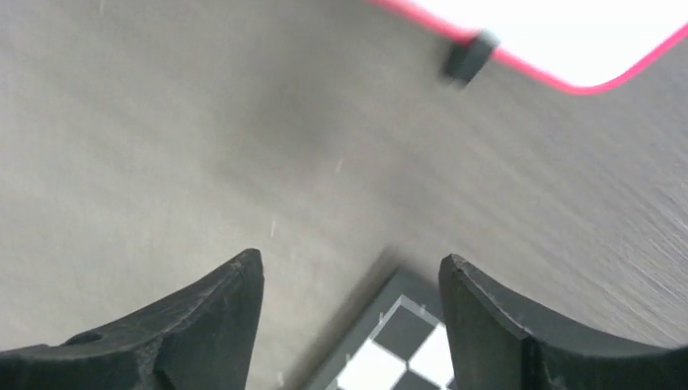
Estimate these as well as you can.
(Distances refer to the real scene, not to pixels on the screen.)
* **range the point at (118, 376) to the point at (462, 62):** 229mm.
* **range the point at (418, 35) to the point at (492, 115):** 72mm.
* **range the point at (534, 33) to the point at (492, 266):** 158mm.
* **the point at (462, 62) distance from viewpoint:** 241mm.
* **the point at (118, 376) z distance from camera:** 61mm.
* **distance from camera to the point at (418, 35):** 263mm.
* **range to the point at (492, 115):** 282mm.
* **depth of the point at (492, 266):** 304mm.
